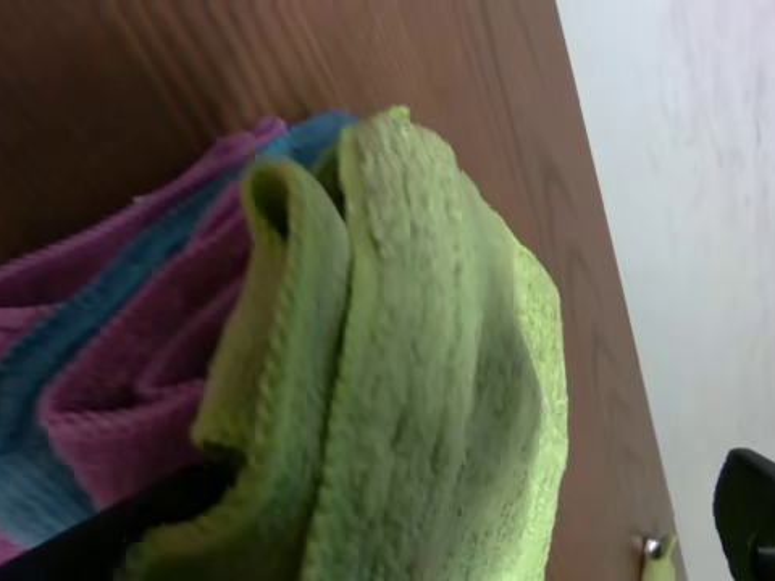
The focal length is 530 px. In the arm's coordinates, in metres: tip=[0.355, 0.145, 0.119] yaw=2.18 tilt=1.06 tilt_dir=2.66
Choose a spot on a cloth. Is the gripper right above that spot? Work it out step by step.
Cloth: pixel (15, 296)
Going straight down, the gripper lands at: (116, 387)
Offset right in the image ≈ -0.029 m
Offset up in the image ≈ 0.031 m
Image right, in the arm's axes = (cos(yaw), sin(yaw)) = (cos(2.18), sin(2.18)) = (-0.572, 0.820)
Image up, in the arm's axes = (-sin(yaw), cos(yaw)) = (-0.820, -0.572)
Move = offset right * image right + offset up * image up = -0.029 * (-0.572, 0.820) + 0.031 * (-0.820, -0.572) = (-0.009, -0.042) m
Goal = tip + move = (0.355, 0.145) + (-0.009, -0.042) = (0.346, 0.103) m
Length of the move = sqrt((-0.009)^2 + (-0.042)^2) = 0.043 m
Lined up (within 0.02 m)? 0.043 >= 0.02, so no
